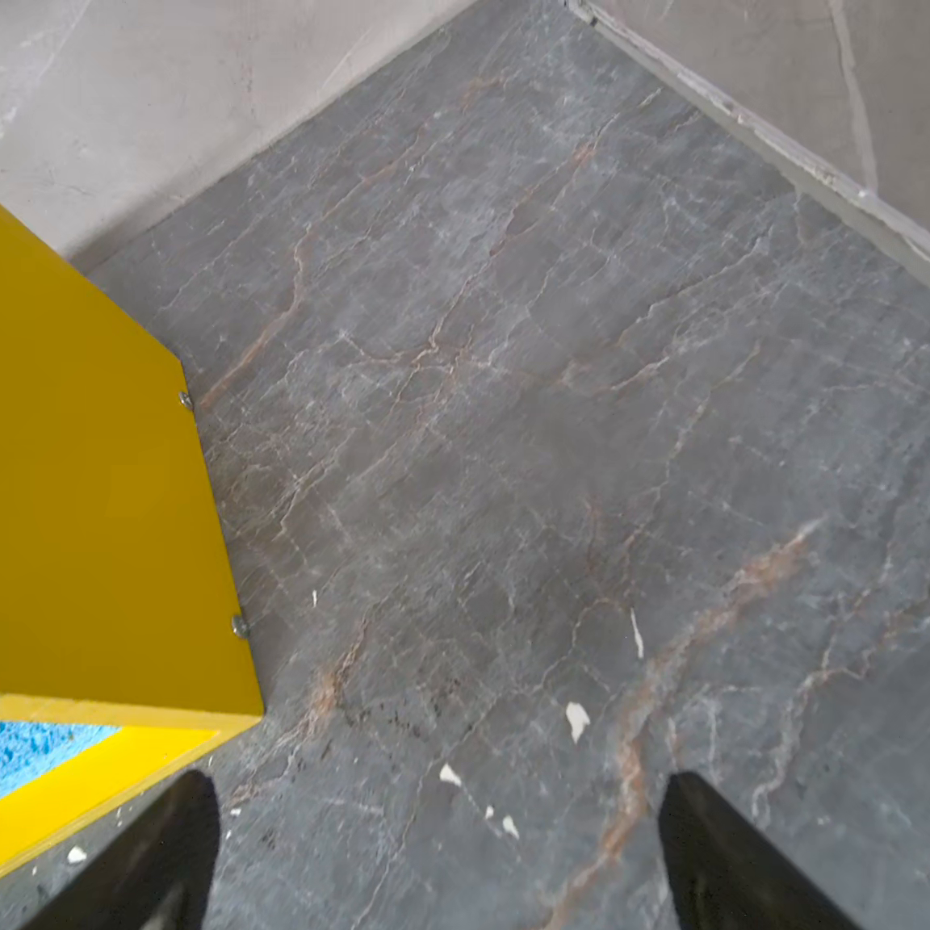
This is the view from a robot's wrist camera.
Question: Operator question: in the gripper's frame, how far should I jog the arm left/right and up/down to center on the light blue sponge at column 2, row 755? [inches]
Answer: Go 7.1 inches left and 3.9 inches down.

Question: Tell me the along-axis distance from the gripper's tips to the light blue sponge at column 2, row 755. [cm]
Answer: That'd be 8.6 centimetres.

